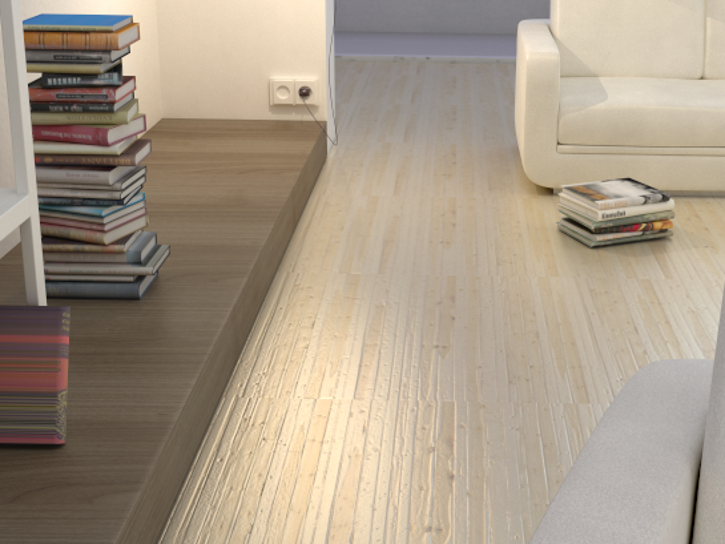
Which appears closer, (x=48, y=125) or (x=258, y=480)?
(x=258, y=480)

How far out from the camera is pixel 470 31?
8.55 metres

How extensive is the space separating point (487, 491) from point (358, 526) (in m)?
0.29

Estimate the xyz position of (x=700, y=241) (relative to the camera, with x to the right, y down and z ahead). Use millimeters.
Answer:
(1162, -104, 3989)

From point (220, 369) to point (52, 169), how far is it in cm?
65

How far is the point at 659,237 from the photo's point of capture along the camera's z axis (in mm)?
4003

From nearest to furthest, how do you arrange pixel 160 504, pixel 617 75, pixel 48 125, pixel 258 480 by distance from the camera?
pixel 160 504 → pixel 258 480 → pixel 48 125 → pixel 617 75

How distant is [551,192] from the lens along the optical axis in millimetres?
4590

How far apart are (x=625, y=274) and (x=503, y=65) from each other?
3959 mm

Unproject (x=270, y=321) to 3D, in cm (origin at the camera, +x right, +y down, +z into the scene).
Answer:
(-25, 14, 334)

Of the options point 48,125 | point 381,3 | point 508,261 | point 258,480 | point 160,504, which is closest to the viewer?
point 160,504

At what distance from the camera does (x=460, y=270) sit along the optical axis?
12.2 ft

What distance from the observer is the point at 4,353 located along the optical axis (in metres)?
2.30

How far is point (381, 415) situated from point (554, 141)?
6.55ft

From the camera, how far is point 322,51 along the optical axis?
4980 mm

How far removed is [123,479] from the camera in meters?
2.19

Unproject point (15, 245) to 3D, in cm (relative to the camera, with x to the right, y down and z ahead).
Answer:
(-99, -8, 347)

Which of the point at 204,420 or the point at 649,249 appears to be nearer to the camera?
the point at 204,420

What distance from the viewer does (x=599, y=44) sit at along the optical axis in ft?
16.0

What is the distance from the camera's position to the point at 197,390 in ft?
8.51

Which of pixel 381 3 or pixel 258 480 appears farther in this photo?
pixel 381 3

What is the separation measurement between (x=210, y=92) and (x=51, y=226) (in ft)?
7.00
